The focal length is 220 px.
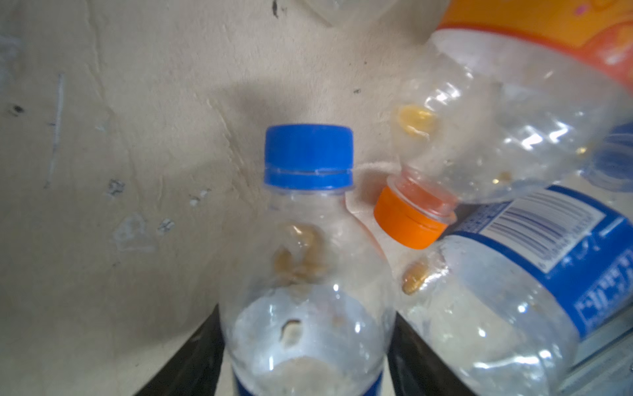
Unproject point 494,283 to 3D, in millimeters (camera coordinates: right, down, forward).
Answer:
(74, 33, 86)

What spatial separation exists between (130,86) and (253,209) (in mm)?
65

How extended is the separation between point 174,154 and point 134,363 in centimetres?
9.4

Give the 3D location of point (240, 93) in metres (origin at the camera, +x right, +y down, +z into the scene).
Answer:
(-0.027, -0.039, 0.094)

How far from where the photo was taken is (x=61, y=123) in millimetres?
82

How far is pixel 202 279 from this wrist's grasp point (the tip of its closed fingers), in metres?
0.05

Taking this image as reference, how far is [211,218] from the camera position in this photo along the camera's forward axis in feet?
0.33

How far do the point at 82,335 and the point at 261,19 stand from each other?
148mm

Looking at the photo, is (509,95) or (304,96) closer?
(509,95)

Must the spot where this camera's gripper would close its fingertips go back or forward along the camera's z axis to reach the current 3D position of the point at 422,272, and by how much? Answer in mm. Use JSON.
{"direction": "forward", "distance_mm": 38}

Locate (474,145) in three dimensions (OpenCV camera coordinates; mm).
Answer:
(53, -13, 69)

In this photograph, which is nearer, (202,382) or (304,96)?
(202,382)

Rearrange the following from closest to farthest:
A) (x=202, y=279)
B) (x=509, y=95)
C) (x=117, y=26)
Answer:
(x=509, y=95) → (x=117, y=26) → (x=202, y=279)

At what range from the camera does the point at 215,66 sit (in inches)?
3.55

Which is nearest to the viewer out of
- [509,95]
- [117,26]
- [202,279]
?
[509,95]

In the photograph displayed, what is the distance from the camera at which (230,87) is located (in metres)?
0.09

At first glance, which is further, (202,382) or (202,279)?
(202,279)

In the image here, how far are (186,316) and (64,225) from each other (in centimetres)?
6.1

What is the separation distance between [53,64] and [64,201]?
0.05 m

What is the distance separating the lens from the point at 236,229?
0.342 ft

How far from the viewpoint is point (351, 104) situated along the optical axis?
4.15 inches

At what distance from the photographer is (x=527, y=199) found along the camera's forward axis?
9.4cm

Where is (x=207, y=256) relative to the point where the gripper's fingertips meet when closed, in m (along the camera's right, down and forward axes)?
(-0.044, -0.022, 0.009)

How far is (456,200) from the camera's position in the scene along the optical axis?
3.30 inches

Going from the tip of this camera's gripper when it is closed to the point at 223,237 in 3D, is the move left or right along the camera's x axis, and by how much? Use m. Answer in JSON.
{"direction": "left", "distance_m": 0.037}

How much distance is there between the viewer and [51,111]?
81 mm

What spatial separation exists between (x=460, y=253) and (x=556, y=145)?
0.06m
